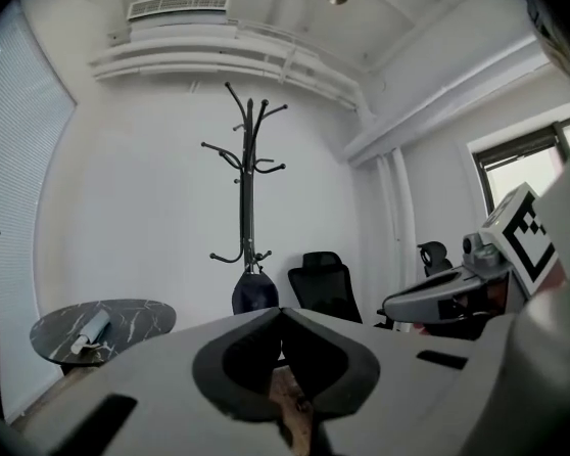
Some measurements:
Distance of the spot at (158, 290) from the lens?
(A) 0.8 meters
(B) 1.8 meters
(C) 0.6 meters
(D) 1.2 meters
A
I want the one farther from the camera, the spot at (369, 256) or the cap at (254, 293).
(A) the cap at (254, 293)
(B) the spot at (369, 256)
B
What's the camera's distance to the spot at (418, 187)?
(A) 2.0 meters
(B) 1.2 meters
B
